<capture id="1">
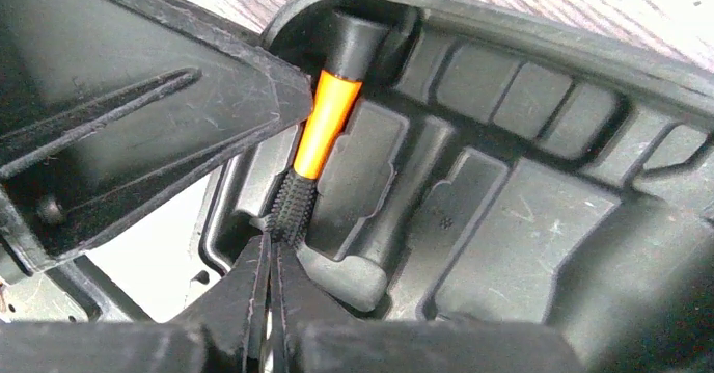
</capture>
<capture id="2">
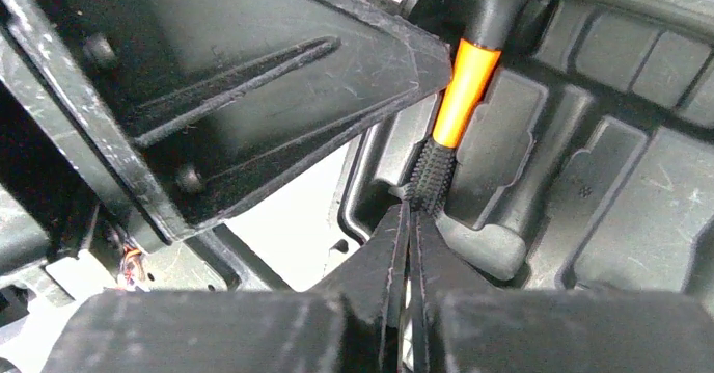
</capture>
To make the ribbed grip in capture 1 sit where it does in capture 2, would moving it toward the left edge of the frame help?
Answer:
no
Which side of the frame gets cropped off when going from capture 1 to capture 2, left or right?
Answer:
right
